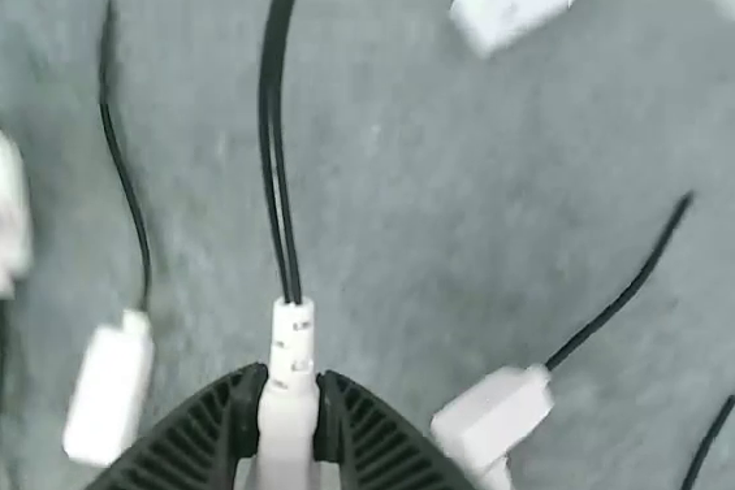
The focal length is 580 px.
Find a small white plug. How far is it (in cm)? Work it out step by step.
Pixel: (112, 387)
Edge pixels: (91, 464), (131, 310)
Apparent size = √((131 - 91)² + (464 - 310)²) = 159 px
Real size ≈ 6.1 cm
Distance from the camera = focal length × real size / apparent size = 580 × 6.1 / 159 = 22.3 cm
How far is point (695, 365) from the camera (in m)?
0.326
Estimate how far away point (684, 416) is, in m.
0.323
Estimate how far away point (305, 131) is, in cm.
27.6
